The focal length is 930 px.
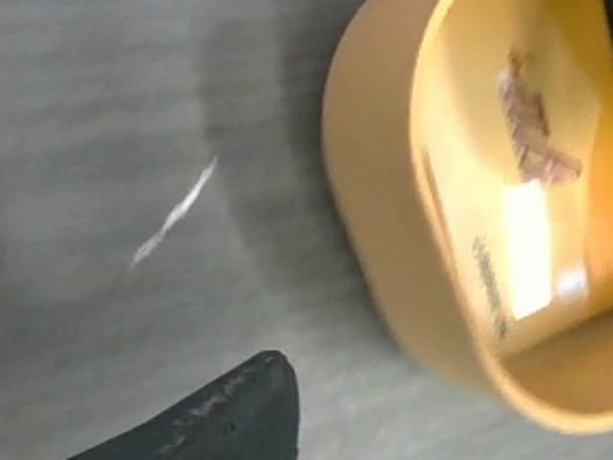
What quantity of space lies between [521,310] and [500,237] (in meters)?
0.018

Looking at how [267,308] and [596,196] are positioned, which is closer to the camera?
[267,308]

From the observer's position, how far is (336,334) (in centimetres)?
20.4

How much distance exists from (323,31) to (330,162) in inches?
1.16

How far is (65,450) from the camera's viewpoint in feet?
0.595

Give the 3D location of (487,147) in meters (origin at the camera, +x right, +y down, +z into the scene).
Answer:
(0.040, -0.019, 0.205)

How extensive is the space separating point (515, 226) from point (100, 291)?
0.089 meters

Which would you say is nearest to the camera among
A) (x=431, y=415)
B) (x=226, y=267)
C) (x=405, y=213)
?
(x=405, y=213)

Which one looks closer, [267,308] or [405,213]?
[405,213]

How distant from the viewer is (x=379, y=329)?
0.208 metres

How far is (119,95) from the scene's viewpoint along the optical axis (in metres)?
0.182

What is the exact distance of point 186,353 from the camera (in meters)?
0.190

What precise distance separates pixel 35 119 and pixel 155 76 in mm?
23

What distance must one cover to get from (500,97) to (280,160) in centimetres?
5.1

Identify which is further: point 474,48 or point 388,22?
point 474,48

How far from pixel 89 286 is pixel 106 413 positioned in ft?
0.079

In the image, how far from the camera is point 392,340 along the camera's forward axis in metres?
0.210

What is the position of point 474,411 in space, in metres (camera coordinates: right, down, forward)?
(0.040, 0.044, 0.220)

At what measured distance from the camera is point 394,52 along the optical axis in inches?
6.63

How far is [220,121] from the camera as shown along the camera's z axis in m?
0.191

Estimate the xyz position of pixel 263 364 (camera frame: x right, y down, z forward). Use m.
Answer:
(-0.006, 0.020, 0.141)

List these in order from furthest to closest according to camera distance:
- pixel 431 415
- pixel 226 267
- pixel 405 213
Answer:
pixel 431 415
pixel 226 267
pixel 405 213

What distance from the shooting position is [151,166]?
0.185 metres
